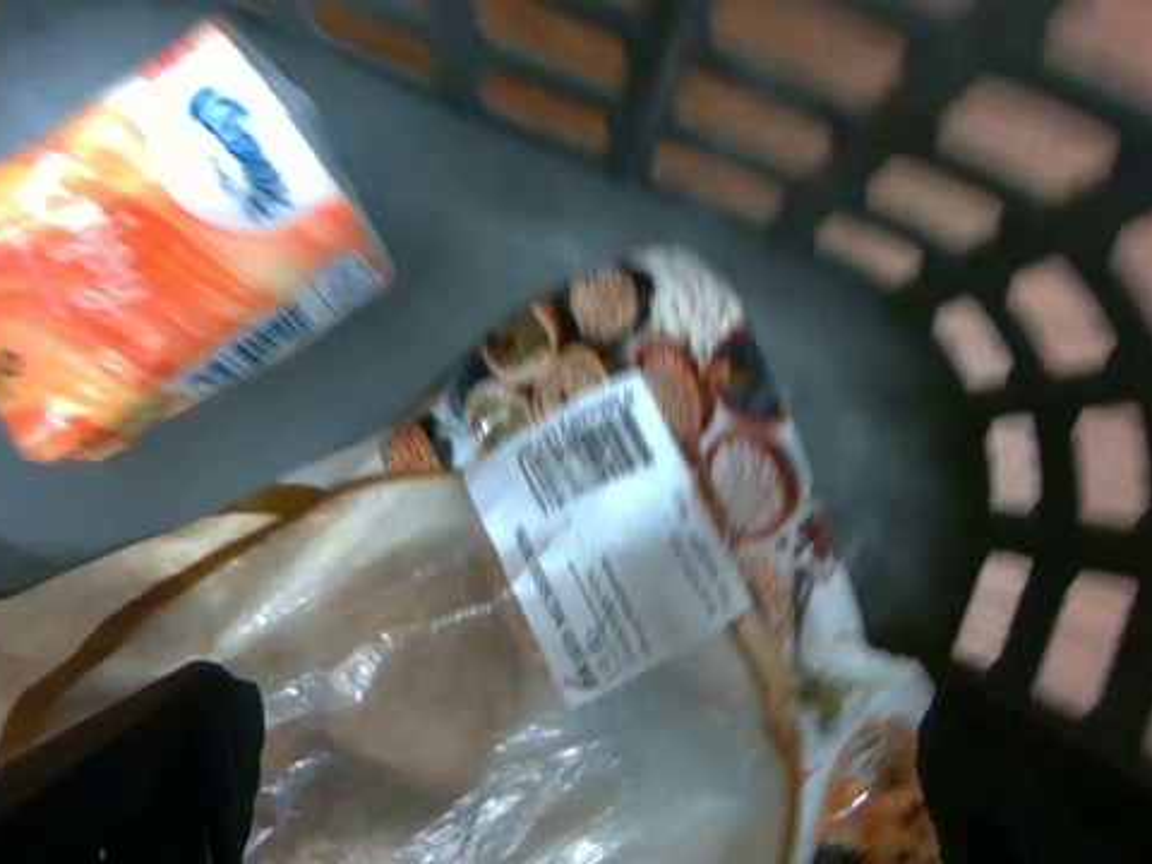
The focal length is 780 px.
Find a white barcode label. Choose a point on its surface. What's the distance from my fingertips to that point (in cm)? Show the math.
Where the fingertips would meet: pixel (579, 710), depth ≈ 9.5 cm
White barcode label: pixel (346, 284), depth ≈ 15.7 cm
Ahead = object depth - fingertip depth = 15.7 - 9.5 = 6.2 cm
Right of the fingertips ≈ -4.8 cm
Down from the fingertips ≈ -6.4 cm
Distance = √(ahead² + right² + down²) = √(6.2² + (-4.8)² + (-6.4)²) = 10.1 cm
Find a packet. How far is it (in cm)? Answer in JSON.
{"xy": [138, 260], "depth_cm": 14.2}
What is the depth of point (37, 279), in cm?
14.1
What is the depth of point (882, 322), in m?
0.162
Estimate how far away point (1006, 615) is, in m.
0.146
